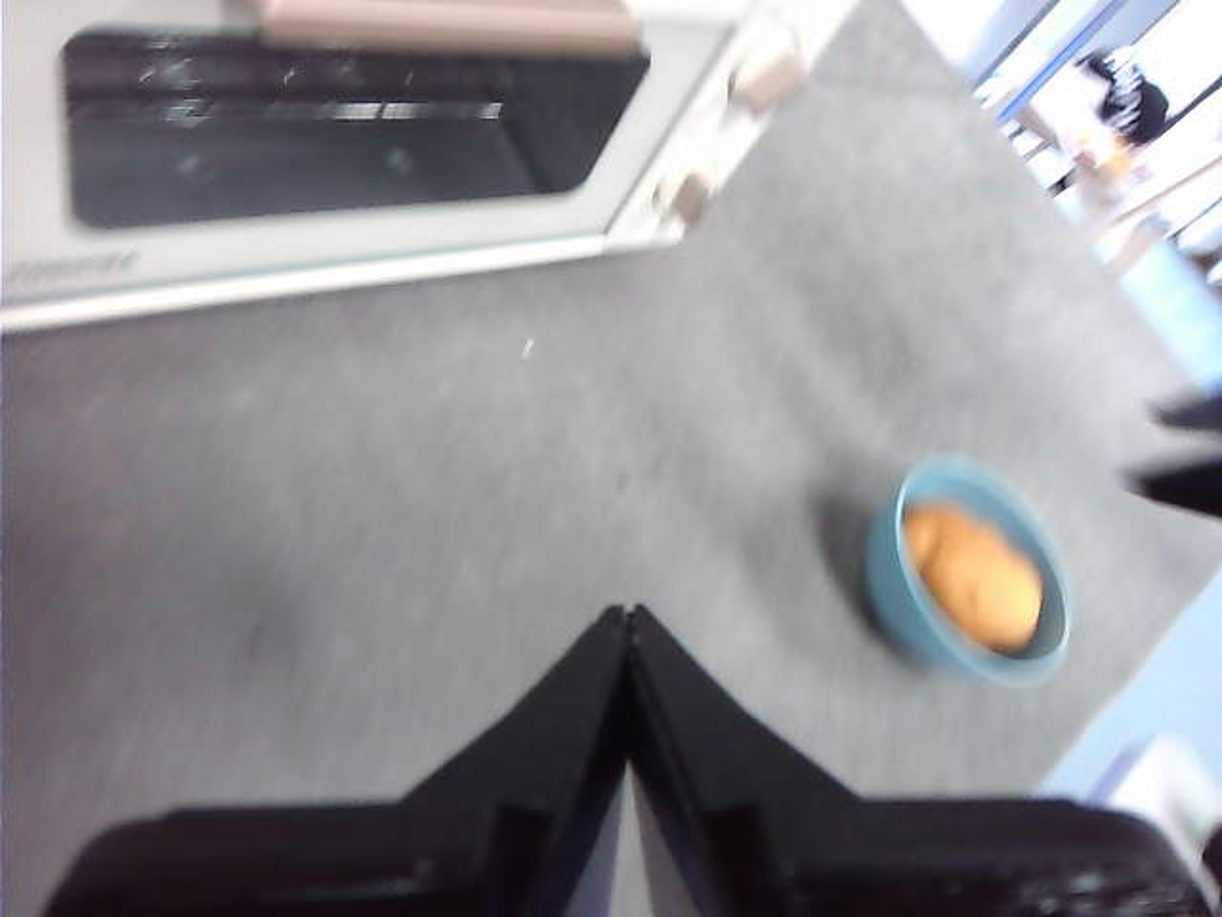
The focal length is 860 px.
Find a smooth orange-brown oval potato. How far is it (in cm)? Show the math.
Pixel: (982, 581)
Opposite edges: (910, 510), (1032, 632)
Size in the image = √((1032 − 910)² + (632 − 510)²) = 173 px
Actual size ≈ 8.9 cm
Distance from the camera = focal length × actual size / size in the image = 860 × 8.9 / 173 = 44.2 cm
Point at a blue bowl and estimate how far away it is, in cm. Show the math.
Pixel: (909, 616)
Opposite edges: (882, 510), (1063, 654)
Size in the image = √((1063 − 882)² + (654 − 510)²) = 231 px
Actual size ≈ 12.1 cm
Distance from the camera = focal length × actual size / size in the image = 860 × 12.1 / 231 = 45.0 cm
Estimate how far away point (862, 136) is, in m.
0.740
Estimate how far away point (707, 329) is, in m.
0.537
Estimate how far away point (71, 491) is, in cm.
33.1
